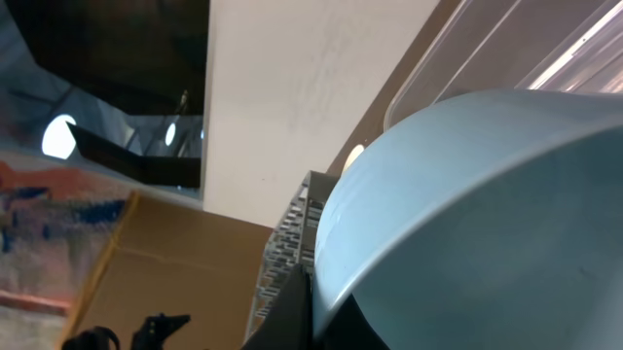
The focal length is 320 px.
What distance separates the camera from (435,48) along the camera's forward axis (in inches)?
9.96

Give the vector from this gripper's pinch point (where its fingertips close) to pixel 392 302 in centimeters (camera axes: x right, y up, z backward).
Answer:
(3.7, -2.2, -4.2)

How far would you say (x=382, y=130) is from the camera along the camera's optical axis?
0.587 m

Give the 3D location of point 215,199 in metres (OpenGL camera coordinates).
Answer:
(-0.354, -0.100, -1.201)

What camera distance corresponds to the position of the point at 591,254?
0.399 ft

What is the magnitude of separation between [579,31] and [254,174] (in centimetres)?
87.0

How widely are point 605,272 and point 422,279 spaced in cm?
6.6

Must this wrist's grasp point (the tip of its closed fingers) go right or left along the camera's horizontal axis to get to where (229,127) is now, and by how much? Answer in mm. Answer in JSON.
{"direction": "left", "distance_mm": 211}

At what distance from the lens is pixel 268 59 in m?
0.647

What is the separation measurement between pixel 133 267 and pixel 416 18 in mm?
1286

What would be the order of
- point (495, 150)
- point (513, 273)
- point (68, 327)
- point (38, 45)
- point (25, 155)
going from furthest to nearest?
point (25, 155) → point (68, 327) → point (38, 45) → point (513, 273) → point (495, 150)

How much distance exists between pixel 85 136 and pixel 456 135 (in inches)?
64.21

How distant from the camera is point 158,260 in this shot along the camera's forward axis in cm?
125.3

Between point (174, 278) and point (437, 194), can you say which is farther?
point (174, 278)

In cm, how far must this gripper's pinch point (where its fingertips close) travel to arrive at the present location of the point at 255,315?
92.5

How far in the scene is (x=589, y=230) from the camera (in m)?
0.120

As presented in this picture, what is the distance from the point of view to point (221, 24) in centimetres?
59.9

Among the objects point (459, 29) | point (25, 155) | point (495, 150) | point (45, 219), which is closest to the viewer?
point (495, 150)

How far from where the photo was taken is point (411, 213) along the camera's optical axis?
0.062 meters

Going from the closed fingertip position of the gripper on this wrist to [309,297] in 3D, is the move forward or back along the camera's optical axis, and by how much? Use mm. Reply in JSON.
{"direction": "back", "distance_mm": 22}

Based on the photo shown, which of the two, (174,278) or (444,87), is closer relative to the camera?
(444,87)

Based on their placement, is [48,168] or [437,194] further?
[48,168]

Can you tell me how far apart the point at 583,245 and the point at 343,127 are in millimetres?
673

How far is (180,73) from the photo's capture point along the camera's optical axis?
95.4 centimetres

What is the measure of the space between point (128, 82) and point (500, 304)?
3.926ft

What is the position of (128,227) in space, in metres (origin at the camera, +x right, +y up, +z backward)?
(-0.747, -0.221, -1.297)

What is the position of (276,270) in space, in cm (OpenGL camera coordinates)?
(-9.8, -30.1, -97.7)
